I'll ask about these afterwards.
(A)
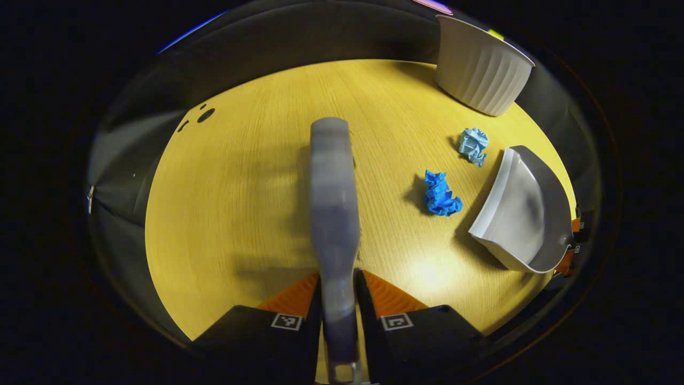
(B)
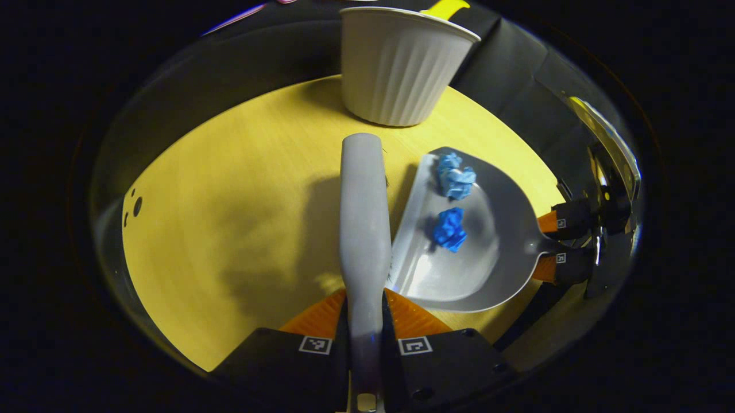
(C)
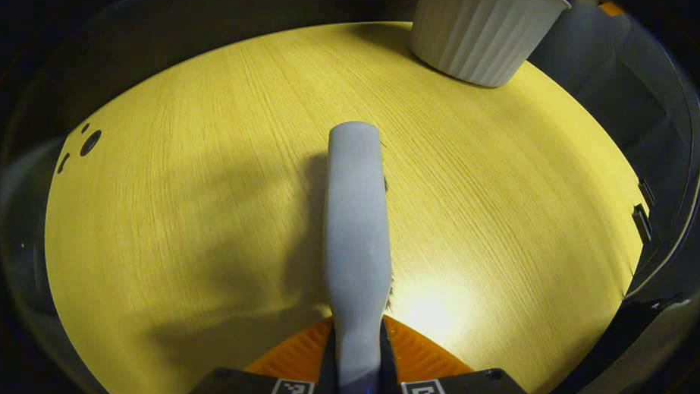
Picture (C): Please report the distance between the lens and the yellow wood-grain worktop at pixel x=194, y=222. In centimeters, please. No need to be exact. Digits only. 15
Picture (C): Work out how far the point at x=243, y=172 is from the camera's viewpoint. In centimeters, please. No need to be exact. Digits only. 17
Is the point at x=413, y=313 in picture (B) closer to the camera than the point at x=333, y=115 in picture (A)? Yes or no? yes
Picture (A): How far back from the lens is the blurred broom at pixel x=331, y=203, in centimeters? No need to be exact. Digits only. 11
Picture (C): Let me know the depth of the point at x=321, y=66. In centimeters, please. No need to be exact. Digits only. 24
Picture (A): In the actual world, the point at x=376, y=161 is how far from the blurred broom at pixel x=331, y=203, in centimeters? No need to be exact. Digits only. 10
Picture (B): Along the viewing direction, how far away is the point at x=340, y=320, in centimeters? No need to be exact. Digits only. 8
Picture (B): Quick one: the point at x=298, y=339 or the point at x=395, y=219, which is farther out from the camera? point at x=395, y=219
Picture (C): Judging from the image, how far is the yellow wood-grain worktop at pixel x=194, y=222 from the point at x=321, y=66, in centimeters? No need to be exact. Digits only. 22
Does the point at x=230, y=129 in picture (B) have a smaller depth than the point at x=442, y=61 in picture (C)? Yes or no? yes
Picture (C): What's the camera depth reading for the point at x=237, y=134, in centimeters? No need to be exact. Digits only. 18
